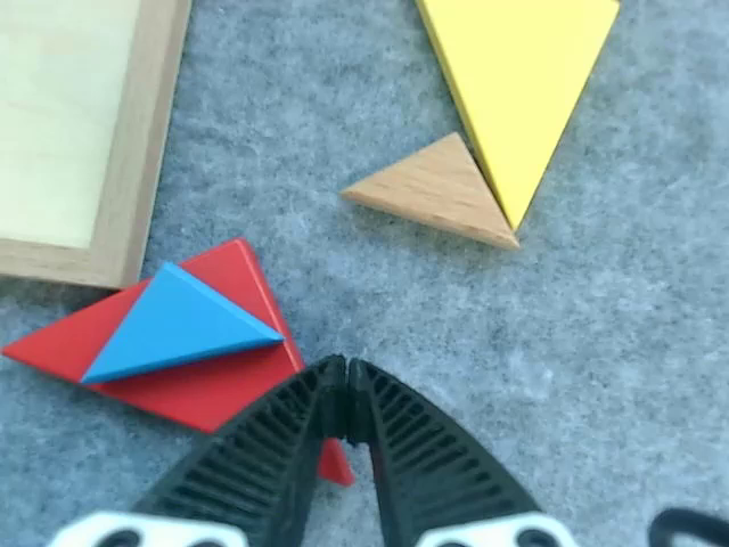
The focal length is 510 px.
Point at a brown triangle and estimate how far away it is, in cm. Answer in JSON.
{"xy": [436, 188], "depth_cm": 12.9}
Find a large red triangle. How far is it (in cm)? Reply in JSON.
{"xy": [201, 393], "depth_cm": 12.3}
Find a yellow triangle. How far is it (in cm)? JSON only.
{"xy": [517, 57], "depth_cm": 13.8}
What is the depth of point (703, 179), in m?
0.137
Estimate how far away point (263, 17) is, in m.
0.148
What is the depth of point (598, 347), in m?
0.132
